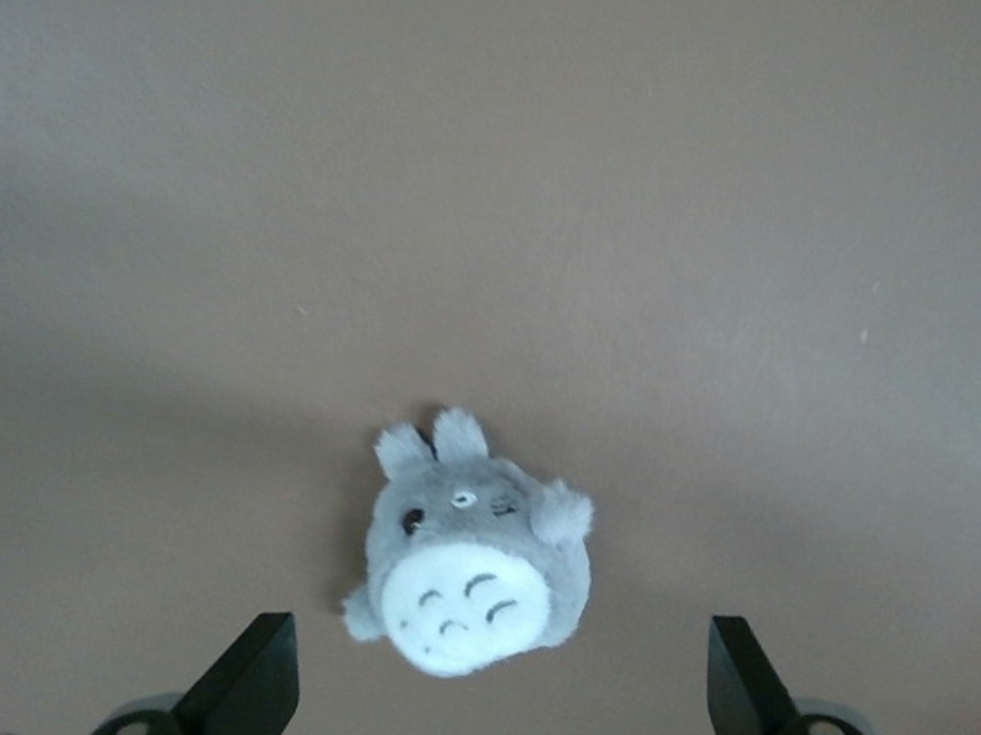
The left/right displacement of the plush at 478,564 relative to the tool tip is 0.5 in to the left.
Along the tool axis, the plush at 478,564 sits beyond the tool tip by 2.8 in.
